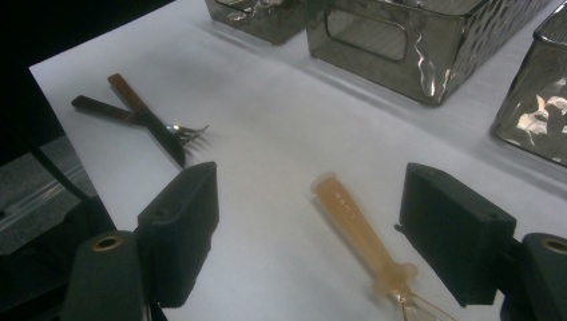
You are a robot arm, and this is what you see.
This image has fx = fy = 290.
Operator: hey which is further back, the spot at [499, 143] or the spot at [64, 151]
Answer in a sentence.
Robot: The more distant is the spot at [64, 151].
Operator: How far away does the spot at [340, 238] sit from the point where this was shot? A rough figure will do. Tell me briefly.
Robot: Maybe 0.18 metres.
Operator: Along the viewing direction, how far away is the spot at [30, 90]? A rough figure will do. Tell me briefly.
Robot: 1.11 metres.
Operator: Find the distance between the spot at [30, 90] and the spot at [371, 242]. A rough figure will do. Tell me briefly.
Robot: Approximately 1.42 metres.
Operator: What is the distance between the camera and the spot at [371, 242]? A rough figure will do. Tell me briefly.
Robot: Somewhere near 0.17 metres.
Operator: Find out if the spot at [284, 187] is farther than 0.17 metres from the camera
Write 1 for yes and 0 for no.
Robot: 1
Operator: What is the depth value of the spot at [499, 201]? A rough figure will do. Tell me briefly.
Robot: Looks like 0.18 metres.
